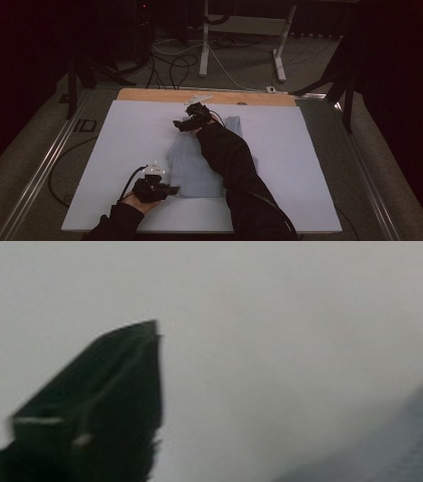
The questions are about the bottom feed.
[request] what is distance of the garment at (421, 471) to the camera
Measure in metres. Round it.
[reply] Somewhere near 0.14 metres.
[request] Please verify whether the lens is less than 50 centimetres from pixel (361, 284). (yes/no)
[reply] Yes.
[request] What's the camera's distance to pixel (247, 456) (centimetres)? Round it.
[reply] That's 18 centimetres.
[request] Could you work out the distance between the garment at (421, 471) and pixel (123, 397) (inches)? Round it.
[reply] About 4 inches.
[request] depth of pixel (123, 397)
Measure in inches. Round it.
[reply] About 3 inches.
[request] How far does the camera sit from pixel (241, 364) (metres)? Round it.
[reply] Roughly 0.20 metres from the viewpoint.
